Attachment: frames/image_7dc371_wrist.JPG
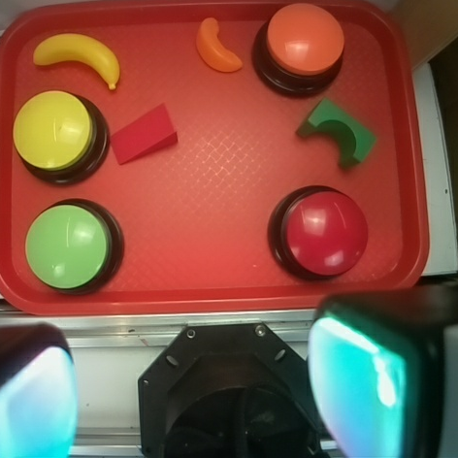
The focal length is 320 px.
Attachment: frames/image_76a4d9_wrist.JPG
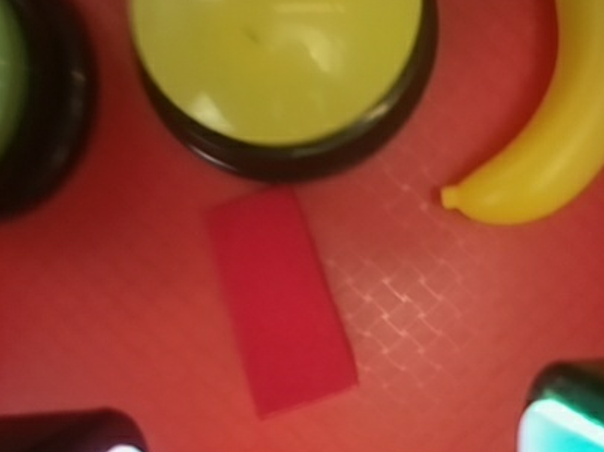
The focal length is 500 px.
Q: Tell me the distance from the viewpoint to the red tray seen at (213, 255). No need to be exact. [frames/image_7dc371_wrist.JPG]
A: 30 cm.
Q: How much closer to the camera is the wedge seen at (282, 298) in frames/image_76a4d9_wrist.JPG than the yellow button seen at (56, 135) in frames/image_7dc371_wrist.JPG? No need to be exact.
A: 12 cm.
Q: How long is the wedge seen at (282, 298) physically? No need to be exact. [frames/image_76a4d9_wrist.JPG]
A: 7 cm.
